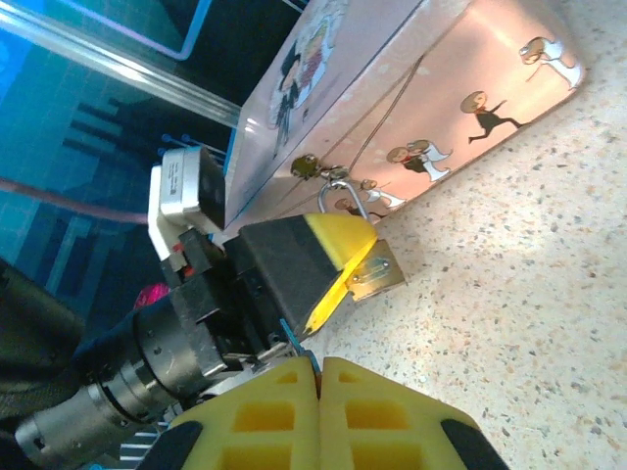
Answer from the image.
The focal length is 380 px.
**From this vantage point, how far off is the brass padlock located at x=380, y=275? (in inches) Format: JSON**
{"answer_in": 7.9}

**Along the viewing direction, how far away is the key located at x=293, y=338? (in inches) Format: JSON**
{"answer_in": 7.0}

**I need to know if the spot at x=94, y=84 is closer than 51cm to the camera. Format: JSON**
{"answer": false}

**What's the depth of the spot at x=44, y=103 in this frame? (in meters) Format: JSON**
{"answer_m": 0.718}

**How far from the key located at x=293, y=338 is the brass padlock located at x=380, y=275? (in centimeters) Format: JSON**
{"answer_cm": 5.6}

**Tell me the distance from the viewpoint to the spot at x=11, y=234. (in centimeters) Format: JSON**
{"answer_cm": 63.5}

